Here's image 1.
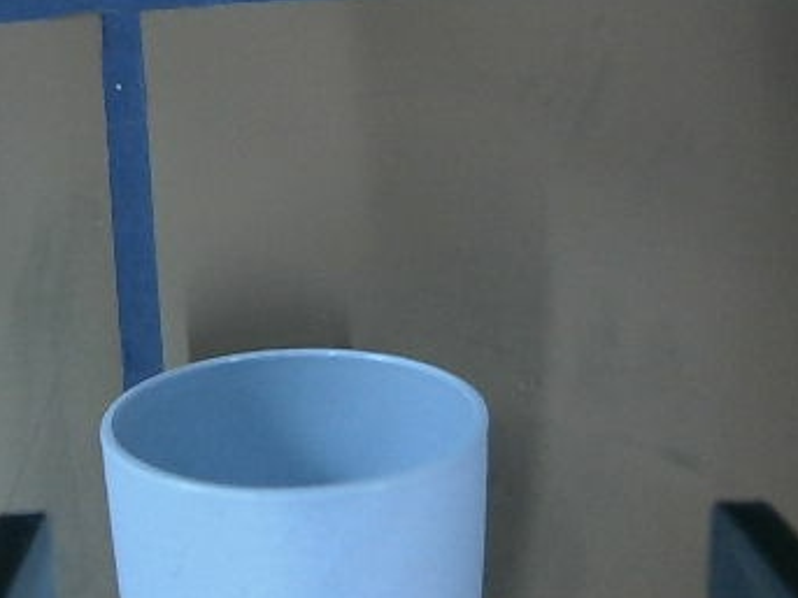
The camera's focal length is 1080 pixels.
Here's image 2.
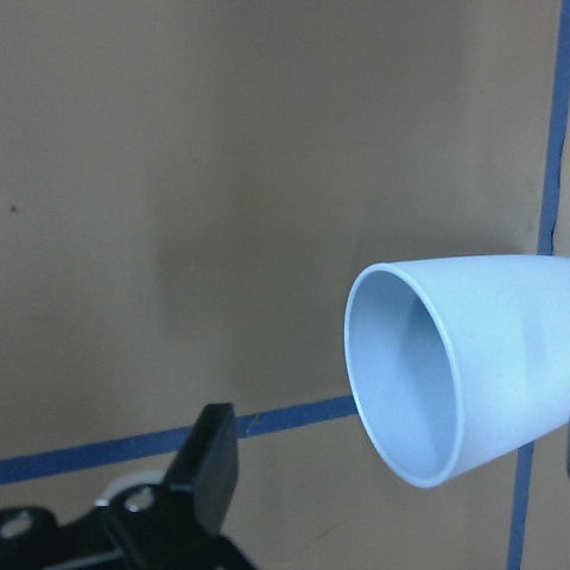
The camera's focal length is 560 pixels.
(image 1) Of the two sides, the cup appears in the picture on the left.
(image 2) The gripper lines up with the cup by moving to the right.
